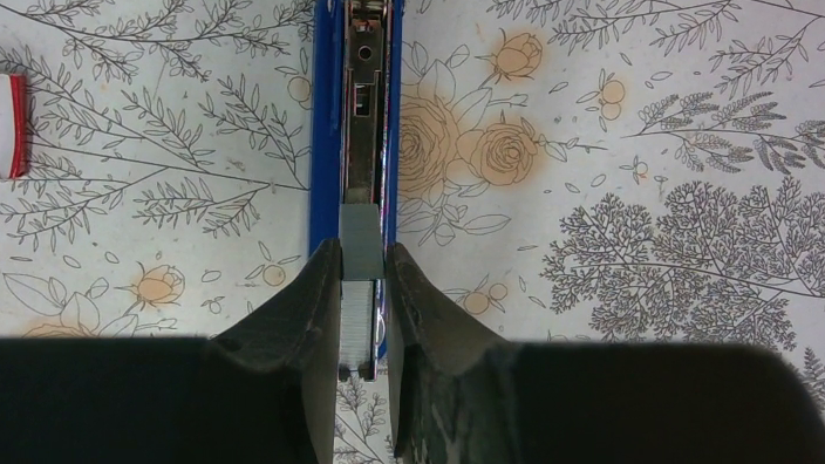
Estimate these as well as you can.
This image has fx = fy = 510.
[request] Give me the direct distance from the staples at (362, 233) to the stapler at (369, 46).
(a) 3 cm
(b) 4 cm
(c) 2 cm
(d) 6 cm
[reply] (d) 6 cm
